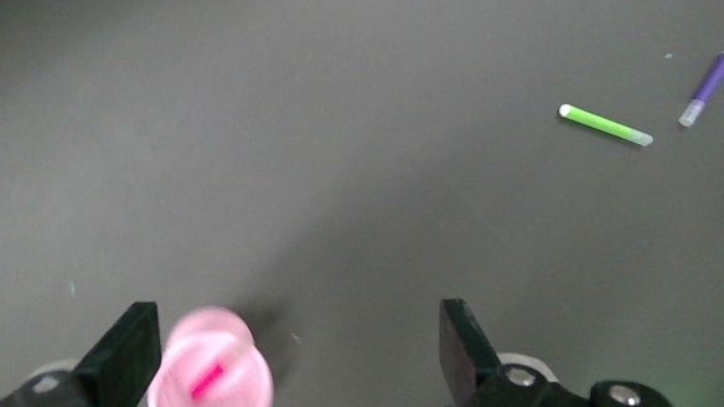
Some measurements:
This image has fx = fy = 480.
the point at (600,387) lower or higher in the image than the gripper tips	lower
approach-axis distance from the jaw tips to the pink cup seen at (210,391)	24 centimetres
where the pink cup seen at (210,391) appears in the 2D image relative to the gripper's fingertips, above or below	below
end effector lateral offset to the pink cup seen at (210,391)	left 10 centimetres
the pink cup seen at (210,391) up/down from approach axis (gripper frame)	down 17 centimetres
